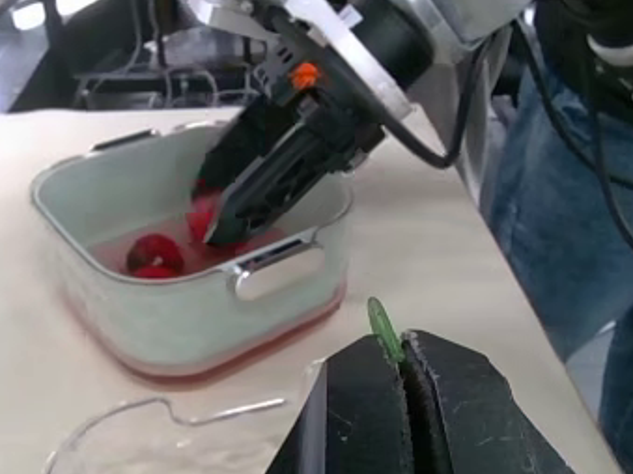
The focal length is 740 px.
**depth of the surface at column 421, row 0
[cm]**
approximately 32.5 centimeters

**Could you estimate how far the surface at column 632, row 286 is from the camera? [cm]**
approximately 73.5 centimeters

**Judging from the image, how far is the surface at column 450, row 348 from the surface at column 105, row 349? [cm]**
approximately 33.9 centimeters

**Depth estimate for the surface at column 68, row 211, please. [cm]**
approximately 43.0 centimeters

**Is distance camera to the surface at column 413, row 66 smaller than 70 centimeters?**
yes

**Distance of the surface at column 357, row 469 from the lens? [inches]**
approximately 2.5 inches

